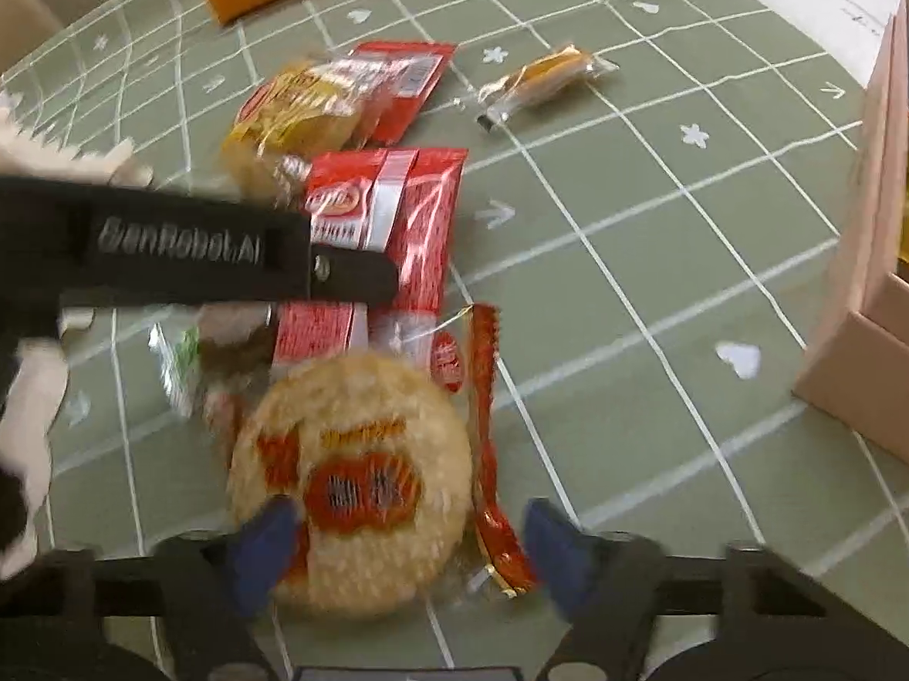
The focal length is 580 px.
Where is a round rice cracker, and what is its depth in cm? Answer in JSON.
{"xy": [363, 574], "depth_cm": 12.7}
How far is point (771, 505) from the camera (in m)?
0.14
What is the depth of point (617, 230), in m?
0.20
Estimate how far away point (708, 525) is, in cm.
14.8
